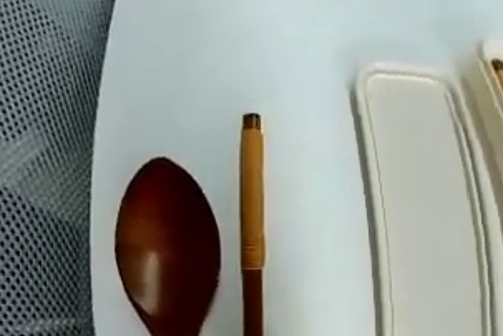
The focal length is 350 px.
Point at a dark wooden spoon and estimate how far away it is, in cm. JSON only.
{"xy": [168, 243], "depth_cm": 12.4}
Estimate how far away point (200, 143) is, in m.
0.149
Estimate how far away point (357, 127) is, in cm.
14.8
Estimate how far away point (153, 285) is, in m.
0.122
